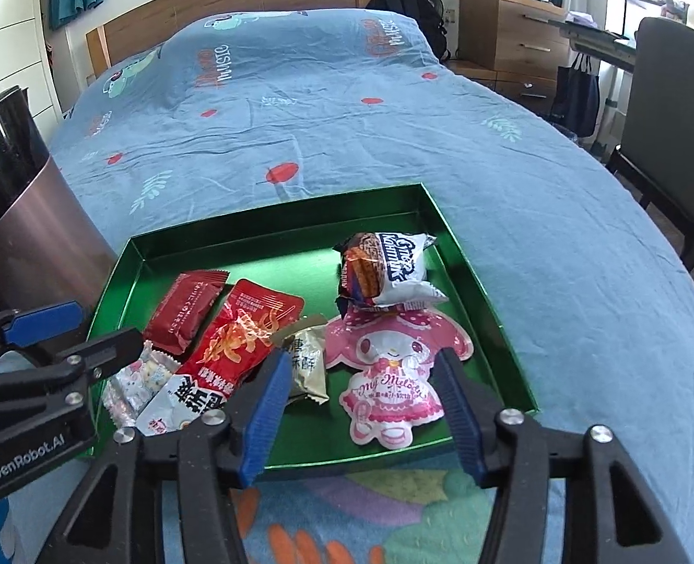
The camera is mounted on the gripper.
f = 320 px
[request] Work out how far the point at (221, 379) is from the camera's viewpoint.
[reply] Its depth is about 19.1 cm.
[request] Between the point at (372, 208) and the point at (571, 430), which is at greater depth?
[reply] The point at (372, 208) sits farther back.
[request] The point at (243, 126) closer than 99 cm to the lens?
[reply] Yes.
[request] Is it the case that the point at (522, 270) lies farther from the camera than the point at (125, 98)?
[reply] No.
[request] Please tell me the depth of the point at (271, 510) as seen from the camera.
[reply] Around 13.8 cm.
